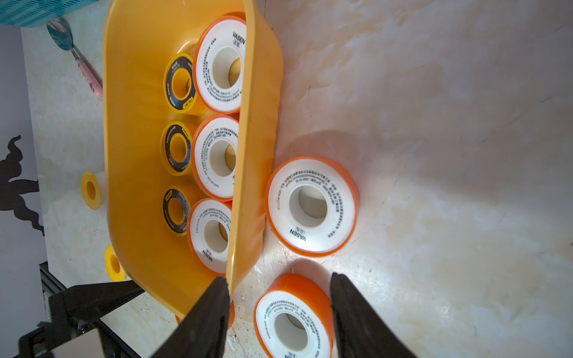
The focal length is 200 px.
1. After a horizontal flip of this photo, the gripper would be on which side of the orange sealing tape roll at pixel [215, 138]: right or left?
left
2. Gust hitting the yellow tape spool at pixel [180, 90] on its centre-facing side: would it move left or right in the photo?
left
